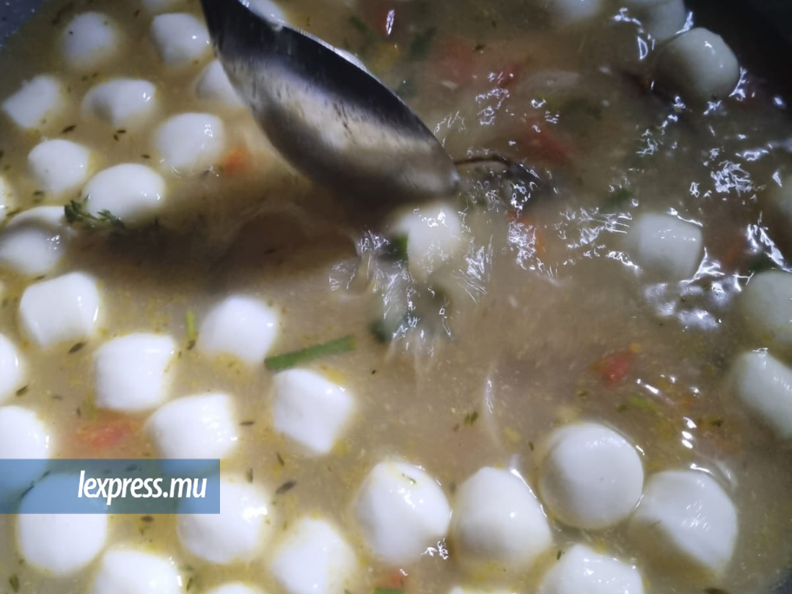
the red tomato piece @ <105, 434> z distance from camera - 35.9 centimetres.
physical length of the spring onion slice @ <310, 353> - 3.0 centimetres.
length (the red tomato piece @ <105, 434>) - 1.8 centimetres.
